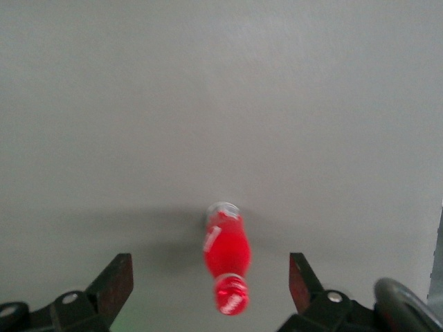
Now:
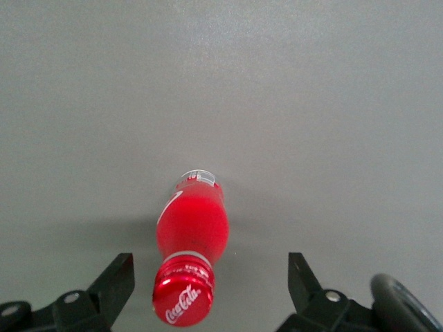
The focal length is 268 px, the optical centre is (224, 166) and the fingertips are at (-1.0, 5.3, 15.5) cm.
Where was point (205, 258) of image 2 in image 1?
[240, 276]
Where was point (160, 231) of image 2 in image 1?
[209, 258]
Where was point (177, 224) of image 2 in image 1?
[219, 254]
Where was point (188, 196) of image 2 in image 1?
[225, 233]
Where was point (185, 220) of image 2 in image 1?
[224, 252]
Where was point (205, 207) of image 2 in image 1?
[235, 241]
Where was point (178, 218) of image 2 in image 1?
[219, 250]
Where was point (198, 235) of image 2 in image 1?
[232, 261]
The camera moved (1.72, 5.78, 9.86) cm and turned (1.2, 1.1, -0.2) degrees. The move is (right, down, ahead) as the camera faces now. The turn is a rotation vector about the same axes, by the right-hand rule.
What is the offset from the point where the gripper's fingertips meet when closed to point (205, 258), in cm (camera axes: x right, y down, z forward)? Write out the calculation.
Same point in image 1: (240, 276)
Lens distortion: small
Without the rotation = (240, 276) rotated by (-1.2, -1.1, 0.2) degrees = (235, 283)
Parallax in x = 235 - 205 = 30 px
Pixels from centre = 235 - 224 = 11 px
Depth = (focal length * move right - pixels from centre * move ahead) / parallax = (268 * 1.72 - 11 * 9.86) / 30 = (460.96 - 108.46) / 30 = 352.5 / 30 = 11.8 cm
Right of the camera = (x - centre x) * depth / focal length = (205 - 224) * 11.8 / 268 = -0.8 cm
Down from the camera = (y - centre y) * depth / focal length = (258 - 166) * 11.8 / 268 = 4.1 cm
From the fingertips = (right, down, depth) - fingertips = (-0.8, 4.1, 11.8) - (-1.0, 5.3, 15.5) = (0.2, -1.2, -3.7) cm
If I closed now, would that point be between the fingertips? maybe
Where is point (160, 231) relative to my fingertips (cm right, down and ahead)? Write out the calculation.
Same point in image 1: (209, 258)
Lens distortion: small
Without the rotation = (209, 258) rotated by (-1.2, -1.1, 0.2) degrees = (203, 264)
Parallax in x = 203 - 160 = 43 px
Pixels from centre = 203 - 224 = -21 px
Depth = (focal length * move right - pixels from centre * move ahead) / parallax = (268 * 1.72 - (-21) * 9.86) / 43 = (460.96 - (-207.06)) / 43 = 668.02 / 43 = 15.5 cm
Right of the camera = (x - centre x) * depth / focal length = (160 - 224) * 15.5 / 268 = -3.7 cm
Down from the camera = (y - centre y) * depth / focal length = (231 - 166) * 15.5 / 268 = 3.8 cm
From the fingertips = (right, down, depth) - fingertips = (-3.7, 3.8, 15.5) - (-1.0, 5.3, 15.5) = (-2.7, -1.5, 0.0) cm
If I closed now, would that point be between the fingertips? maybe
